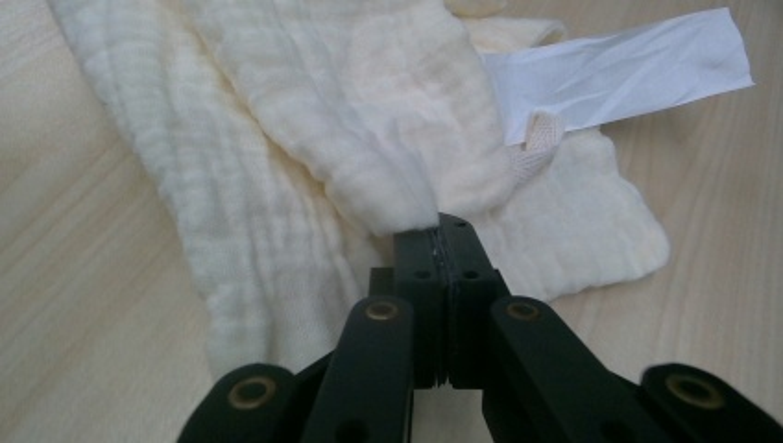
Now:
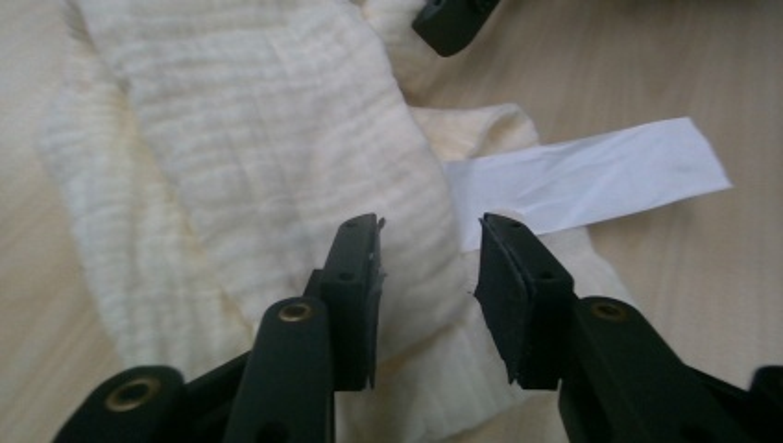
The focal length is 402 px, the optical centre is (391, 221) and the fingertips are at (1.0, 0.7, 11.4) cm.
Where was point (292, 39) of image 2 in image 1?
out of view
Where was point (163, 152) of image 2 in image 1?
[199, 3]
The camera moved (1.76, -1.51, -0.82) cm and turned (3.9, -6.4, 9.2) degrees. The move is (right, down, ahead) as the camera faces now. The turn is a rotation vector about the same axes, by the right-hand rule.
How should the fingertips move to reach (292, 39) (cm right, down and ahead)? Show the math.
In image 1: out of view, so can't triangulate
Estimated depth ~ 14.0 cm
Right of the camera = (x - centre x) * depth / focal length = (292 - 391) * 14.0 / 402 = -3.4 cm
Down from the camera = (y - centre y) * depth / focal length = (39 - 221) * 14.0 / 402 = -6.3 cm
From the fingertips = (right, down, depth) - fingertips = (-3.4, -6.3, 14.0) - (1.0, 0.7, 11.4) = (-4.4, -7.0, 2.6) cm
Between the fingers? no
